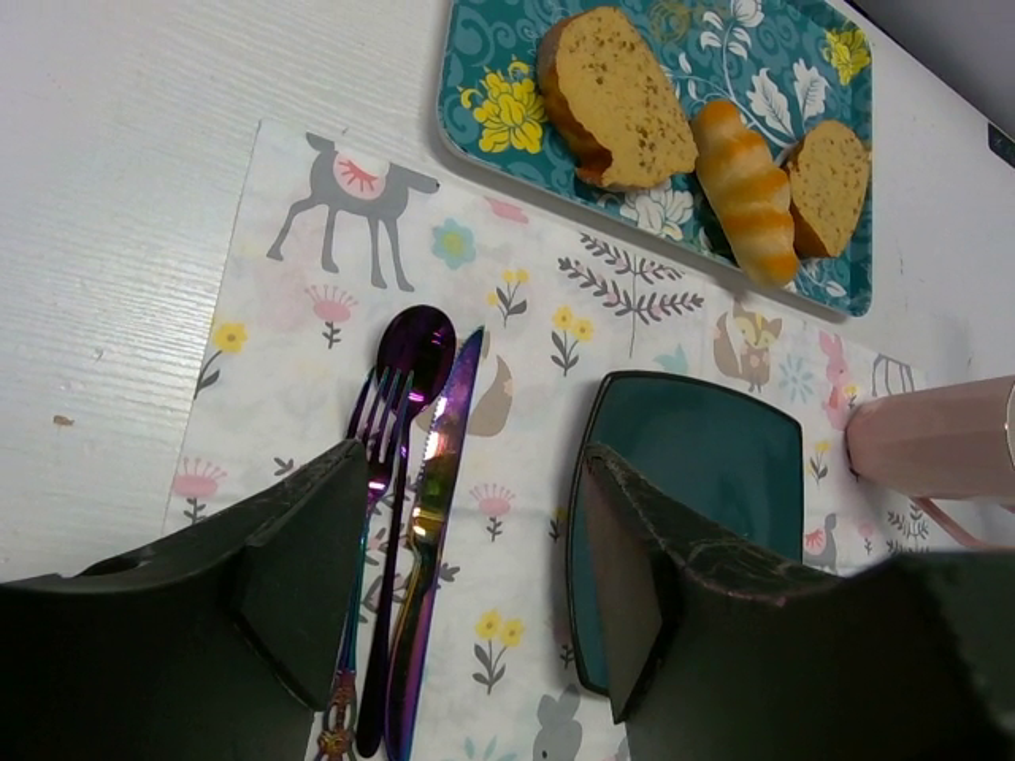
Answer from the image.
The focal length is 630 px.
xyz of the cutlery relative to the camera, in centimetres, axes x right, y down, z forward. (-3.3, 6.8, 30.8)
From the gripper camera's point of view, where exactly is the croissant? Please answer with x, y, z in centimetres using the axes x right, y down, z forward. (16.1, -12.6, 39.8)
